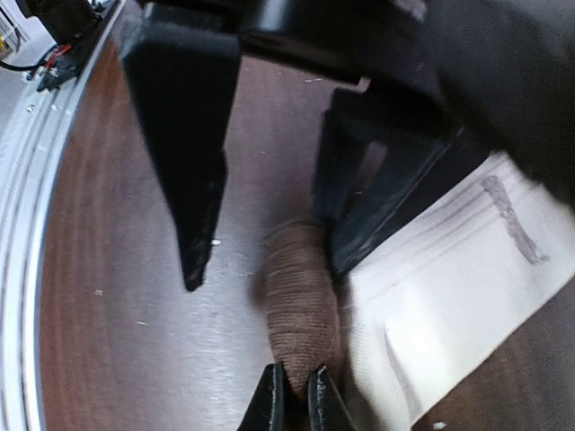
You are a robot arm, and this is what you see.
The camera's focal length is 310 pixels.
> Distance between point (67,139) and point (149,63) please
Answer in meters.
0.22
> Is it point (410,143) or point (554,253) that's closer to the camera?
point (410,143)
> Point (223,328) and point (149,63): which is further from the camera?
point (223,328)
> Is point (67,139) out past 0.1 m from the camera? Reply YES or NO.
YES
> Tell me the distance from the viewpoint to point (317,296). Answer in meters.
0.10
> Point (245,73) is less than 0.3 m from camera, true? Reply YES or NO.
YES
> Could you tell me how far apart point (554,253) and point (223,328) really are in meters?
0.15
